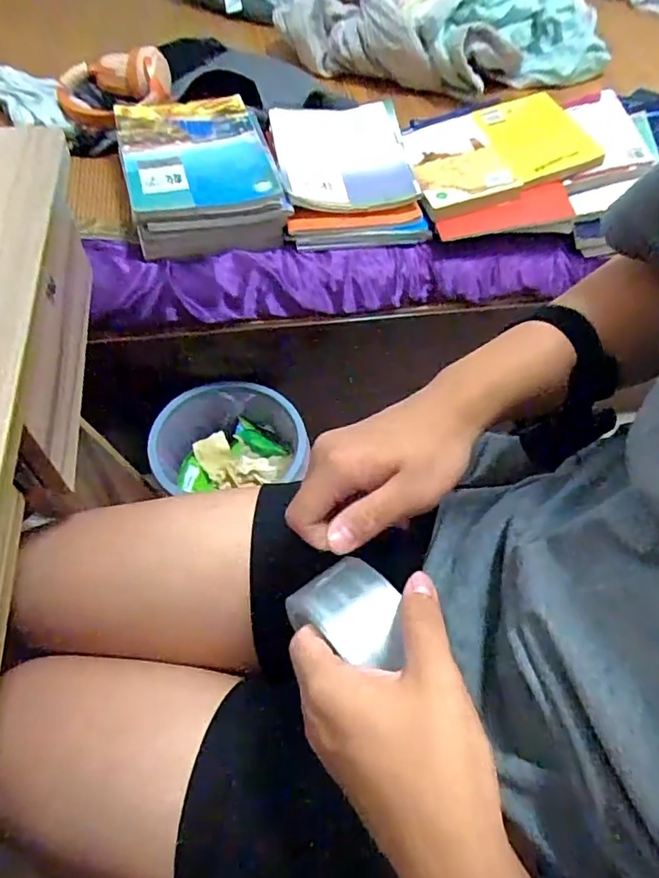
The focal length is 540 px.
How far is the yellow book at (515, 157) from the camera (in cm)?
87.6
